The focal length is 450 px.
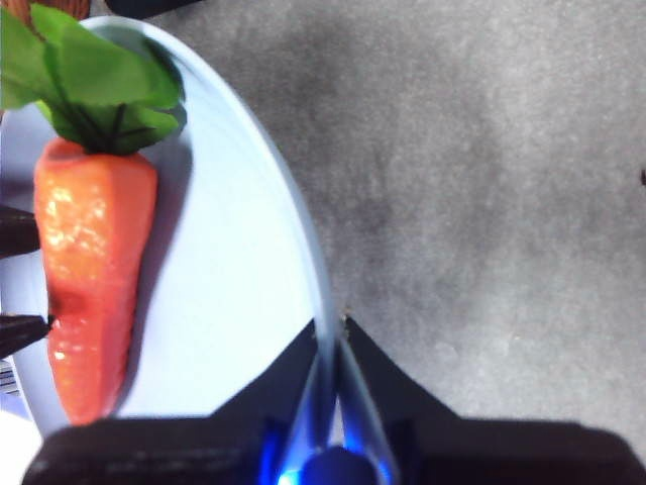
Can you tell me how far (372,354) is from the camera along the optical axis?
10.5cm

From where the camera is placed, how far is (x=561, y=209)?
170mm

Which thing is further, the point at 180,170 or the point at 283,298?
the point at 180,170

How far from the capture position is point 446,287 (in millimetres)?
191

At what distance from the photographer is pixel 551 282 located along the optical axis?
0.171 metres

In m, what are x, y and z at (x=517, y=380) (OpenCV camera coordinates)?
(0.072, 0.054, 0.177)

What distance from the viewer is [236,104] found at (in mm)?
121

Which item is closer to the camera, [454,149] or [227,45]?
[454,149]

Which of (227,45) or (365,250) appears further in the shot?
(227,45)

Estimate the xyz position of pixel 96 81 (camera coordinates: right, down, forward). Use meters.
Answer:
(-0.071, -0.049, 0.139)

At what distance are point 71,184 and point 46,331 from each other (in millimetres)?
68

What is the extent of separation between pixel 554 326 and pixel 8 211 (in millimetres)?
227

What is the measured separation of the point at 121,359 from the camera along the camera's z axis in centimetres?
19.4

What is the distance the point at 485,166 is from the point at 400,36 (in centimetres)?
7.1

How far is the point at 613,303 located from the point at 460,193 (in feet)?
0.222

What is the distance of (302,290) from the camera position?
0.140 m

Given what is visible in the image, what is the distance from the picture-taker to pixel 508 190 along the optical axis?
0.179 meters

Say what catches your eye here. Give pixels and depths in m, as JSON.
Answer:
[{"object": "carrot", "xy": [91, 273], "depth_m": 0.171}]
